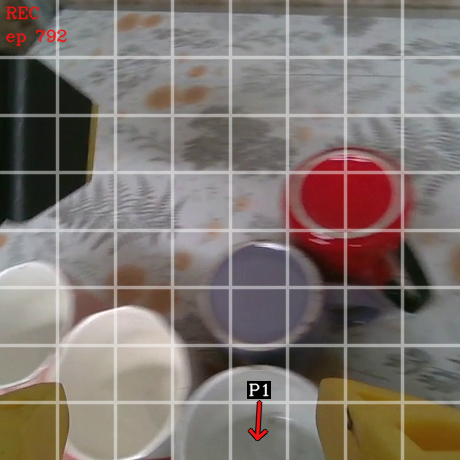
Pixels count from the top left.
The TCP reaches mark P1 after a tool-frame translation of 2 in to the right, 7 in down and 5 in forward.
